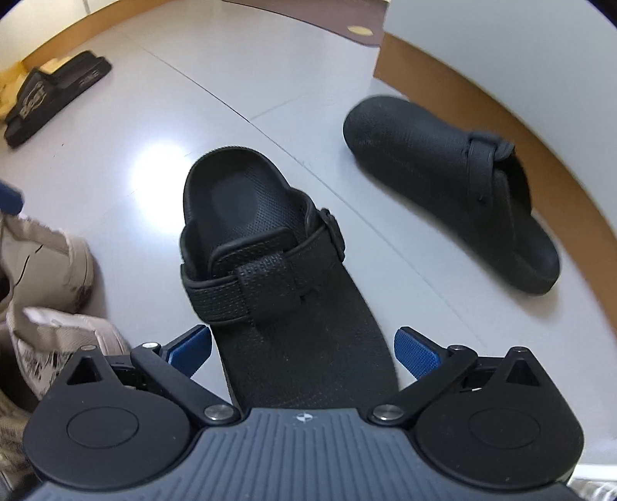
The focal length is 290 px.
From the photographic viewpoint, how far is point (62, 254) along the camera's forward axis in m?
0.166

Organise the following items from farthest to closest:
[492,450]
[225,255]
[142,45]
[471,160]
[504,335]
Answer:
1. [142,45]
2. [504,335]
3. [471,160]
4. [225,255]
5. [492,450]

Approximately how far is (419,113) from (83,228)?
0.371 metres

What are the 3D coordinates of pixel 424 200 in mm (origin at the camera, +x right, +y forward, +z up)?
(117, 264, 61)

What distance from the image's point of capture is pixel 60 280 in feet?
0.538

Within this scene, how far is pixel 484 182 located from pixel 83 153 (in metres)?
0.473

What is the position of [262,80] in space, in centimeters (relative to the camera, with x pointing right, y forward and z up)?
(-6.5, 35.5, 26.5)

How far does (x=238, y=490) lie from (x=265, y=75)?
458 mm

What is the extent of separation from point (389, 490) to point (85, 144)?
473mm

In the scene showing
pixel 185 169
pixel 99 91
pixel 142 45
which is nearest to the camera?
pixel 185 169

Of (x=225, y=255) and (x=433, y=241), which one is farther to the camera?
(x=433, y=241)

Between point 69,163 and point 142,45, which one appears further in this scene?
point 142,45

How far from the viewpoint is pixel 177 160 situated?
285mm

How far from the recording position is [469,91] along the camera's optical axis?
26.4 centimetres

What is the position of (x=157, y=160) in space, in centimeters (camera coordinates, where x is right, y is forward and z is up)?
(-17.2, 28.5, 11.8)

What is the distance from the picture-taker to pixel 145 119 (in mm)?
316

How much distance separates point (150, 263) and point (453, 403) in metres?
0.250

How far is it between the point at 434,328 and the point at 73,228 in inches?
15.15

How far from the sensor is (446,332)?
0.232 meters

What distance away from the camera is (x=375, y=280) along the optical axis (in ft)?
0.806

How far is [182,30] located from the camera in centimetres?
44.8

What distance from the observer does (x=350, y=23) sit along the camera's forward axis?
0.469 m

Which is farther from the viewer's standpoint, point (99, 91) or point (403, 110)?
point (99, 91)
